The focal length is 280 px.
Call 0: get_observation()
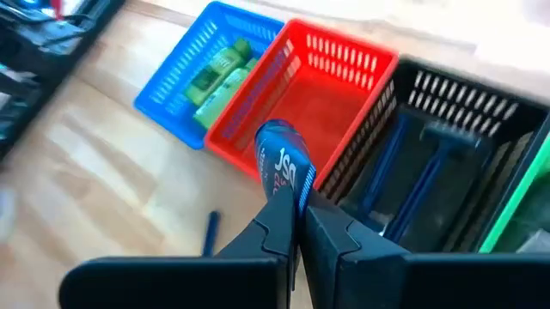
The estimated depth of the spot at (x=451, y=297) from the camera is 0.036 m.
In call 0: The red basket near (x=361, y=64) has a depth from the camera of 0.260 m.
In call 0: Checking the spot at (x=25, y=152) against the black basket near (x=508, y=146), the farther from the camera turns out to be the spot at (x=25, y=152).
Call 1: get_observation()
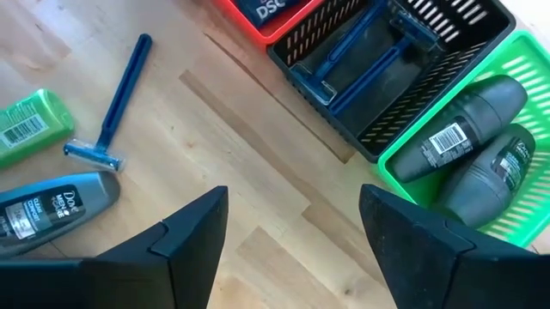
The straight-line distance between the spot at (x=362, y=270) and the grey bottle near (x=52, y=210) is 0.243 m.
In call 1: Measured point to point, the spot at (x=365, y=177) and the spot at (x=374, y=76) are 0.087 m apart.
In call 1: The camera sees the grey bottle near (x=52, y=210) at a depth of 0.195 m.
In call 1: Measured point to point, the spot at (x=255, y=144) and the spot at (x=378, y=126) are 0.103 m apart.
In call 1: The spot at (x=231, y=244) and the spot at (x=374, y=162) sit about 0.132 m from each other.
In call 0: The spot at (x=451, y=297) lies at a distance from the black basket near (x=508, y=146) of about 0.237 m.
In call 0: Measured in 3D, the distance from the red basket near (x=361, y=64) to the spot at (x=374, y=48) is 0.024 m.
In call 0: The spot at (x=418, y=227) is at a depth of 0.230 m.
